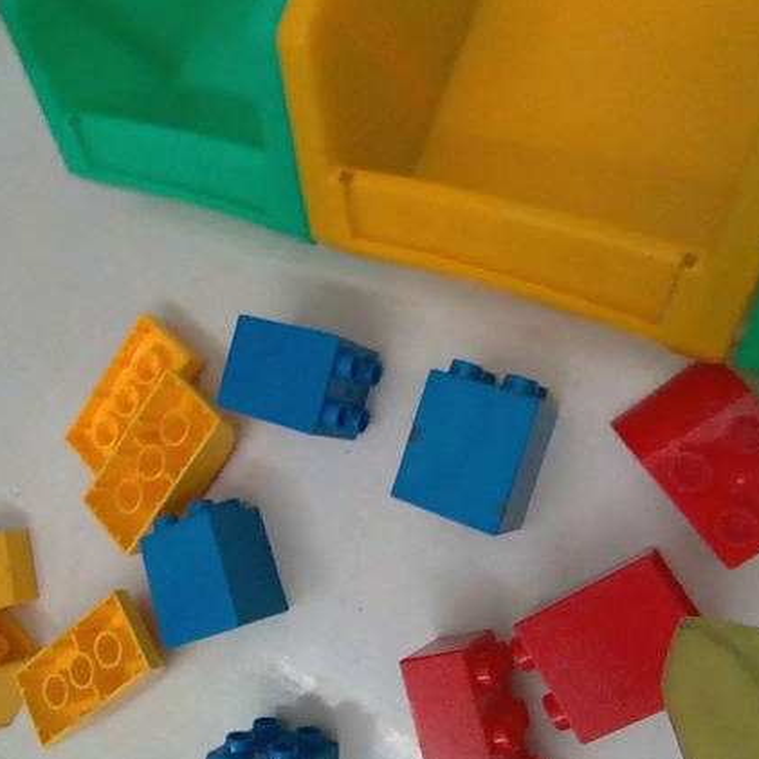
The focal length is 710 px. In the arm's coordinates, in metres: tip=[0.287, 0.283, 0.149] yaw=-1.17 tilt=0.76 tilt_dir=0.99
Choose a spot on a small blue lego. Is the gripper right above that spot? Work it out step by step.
Small blue lego: at (296, 377)
Going straight down, the gripper lands at: (524, 566)
Error right in the image: about -0.061 m
Error up in the image: about 0.056 m
Image right, in the arm's axes = (cos(yaw), sin(yaw)) = (cos(-1.17), sin(-1.17)) = (0.390, -0.921)
Image up, in the arm's axes = (-sin(yaw), cos(yaw)) = (0.921, 0.390)
Move = error right * image right + error up * image up = -0.061 * (0.390, -0.921) + 0.056 * (0.921, 0.390) = (0.028, 0.078) m
Goal = tip + move = (0.287, 0.283) + (0.028, 0.078) = (0.315, 0.361) m
Distance to move = sqrt(0.028^2 + 0.078^2) = 0.083 m
Lined up (within 0.02 m)? 0.083 >= 0.02, so no
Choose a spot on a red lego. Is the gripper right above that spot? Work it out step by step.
Red lego: at (725, 458)
Going straight down, the gripper lands at: (524, 566)
Error right in the image: about 0.054 m
Error up in the image: about 0.030 m
Image right, in the arm's axes = (cos(yaw), sin(yaw)) = (cos(-1.17), sin(-1.17)) = (0.390, -0.921)
Image up, in the arm's axes = (-sin(yaw), cos(yaw)) = (0.921, 0.390)
Move = error right * image right + error up * image up = 0.054 * (0.390, -0.921) + 0.030 * (0.921, 0.390) = (0.049, -0.038) m
Goal = tip + move = (0.287, 0.283) + (0.049, -0.038) = (0.336, 0.245) m
Distance to move = sqrt(0.049^2 + (-0.038)^2) = 0.062 m
Lined up (within 0.02 m)? 0.062 >= 0.02, so no
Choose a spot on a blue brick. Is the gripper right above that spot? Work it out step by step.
Blue brick: at (480, 433)
Going straight down, the gripper lands at: (524, 566)
Error right in the image: about -0.004 m
Error up in the image: about 0.037 m
Image right, in the arm's axes = (cos(yaw), sin(yaw)) = (cos(-1.17), sin(-1.17)) = (0.390, -0.921)
Image up, in the arm's axes = (-sin(yaw), cos(yaw)) = (0.921, 0.390)
Move = error right * image right + error up * image up = -0.004 * (0.390, -0.921) + 0.037 * (0.921, 0.390) = (0.033, 0.018) m
Goal = tip + move = (0.287, 0.283) + (0.033, 0.018) = (0.320, 0.301) m
Distance to move = sqrt(0.033^2 + 0.018^2) = 0.038 m
Lined up (within 0.02 m)? 0.038 >= 0.02, so no
